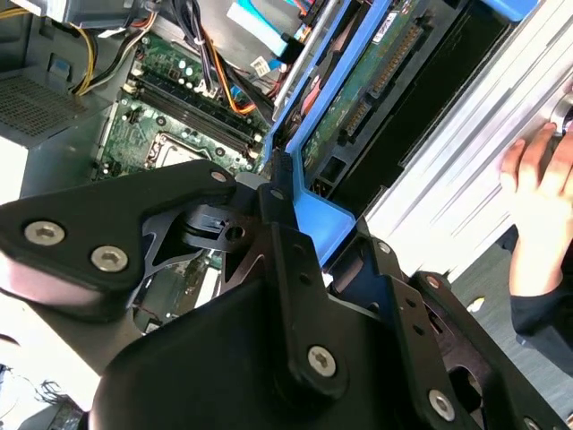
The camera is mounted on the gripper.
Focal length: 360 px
What's the depth to the point at (104, 340)? (in cm) Just the number.

6.3

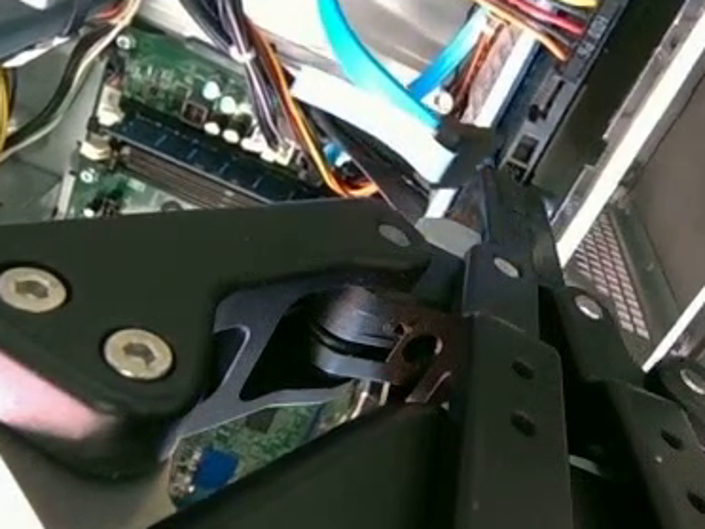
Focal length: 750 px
What's the depth to the point at (577, 323)? (in cm) Just the number.

11.7

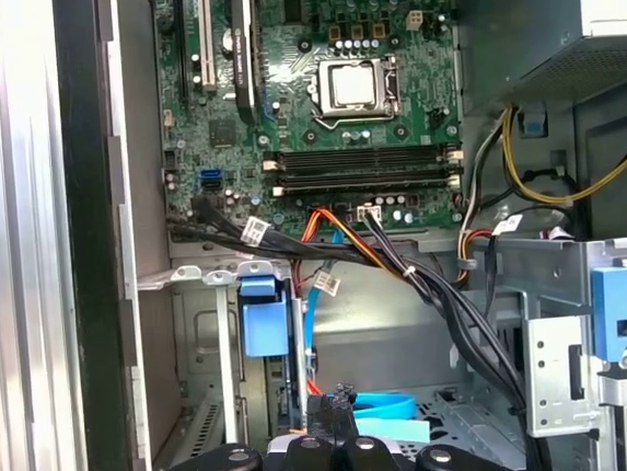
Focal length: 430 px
What's the depth to the point at (453, 264)? (in cm) Just the number.

37.8

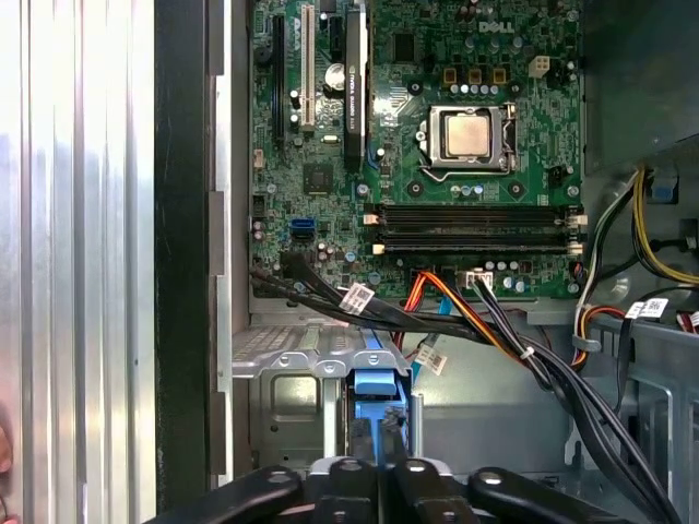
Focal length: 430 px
What's the depth to the point at (630, 417)? (in cm) Just the number.

32.6

